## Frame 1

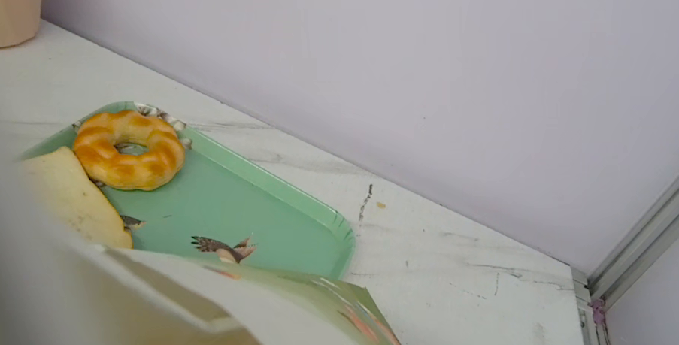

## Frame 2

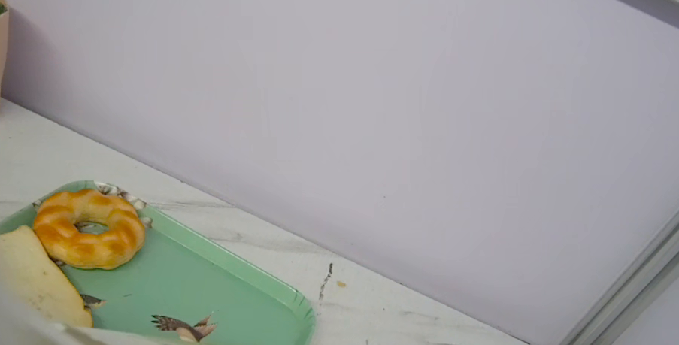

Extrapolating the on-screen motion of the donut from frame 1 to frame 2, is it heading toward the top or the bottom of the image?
the bottom

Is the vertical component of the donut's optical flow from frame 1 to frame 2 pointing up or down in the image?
down

